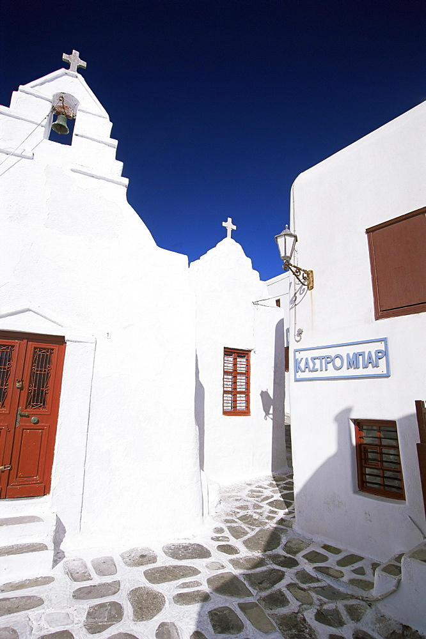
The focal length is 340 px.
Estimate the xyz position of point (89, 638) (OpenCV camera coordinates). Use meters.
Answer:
(-1.03, 2.65, 2.82)

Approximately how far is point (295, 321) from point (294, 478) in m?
2.65

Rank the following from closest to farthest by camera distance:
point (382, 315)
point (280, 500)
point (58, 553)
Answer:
point (58, 553) < point (382, 315) < point (280, 500)

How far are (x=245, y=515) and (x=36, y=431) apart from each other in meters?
3.78

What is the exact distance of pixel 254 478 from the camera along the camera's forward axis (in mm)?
8367

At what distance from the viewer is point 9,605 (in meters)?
3.20

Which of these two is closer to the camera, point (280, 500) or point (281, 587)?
point (281, 587)

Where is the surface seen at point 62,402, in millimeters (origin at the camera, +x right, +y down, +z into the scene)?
(-2038, 1121, 4605)

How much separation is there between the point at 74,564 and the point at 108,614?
1.07m

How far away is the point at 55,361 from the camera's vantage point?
480 centimetres

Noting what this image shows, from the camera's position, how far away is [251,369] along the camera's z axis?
9039 millimetres

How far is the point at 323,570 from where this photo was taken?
4176 mm

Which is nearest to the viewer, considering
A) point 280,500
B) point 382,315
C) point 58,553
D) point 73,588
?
point 73,588

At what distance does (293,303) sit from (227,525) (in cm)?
390

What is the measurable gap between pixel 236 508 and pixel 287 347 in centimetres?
648

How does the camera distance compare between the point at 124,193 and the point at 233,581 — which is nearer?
the point at 233,581

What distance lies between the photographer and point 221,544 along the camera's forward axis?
4723 millimetres

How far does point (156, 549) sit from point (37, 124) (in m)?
6.53

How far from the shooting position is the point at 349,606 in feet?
11.2

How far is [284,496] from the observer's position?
711 centimetres

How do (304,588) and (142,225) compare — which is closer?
(304,588)

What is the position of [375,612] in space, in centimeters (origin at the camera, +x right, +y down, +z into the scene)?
(158, 285, 330)

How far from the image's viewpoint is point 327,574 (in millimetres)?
4074
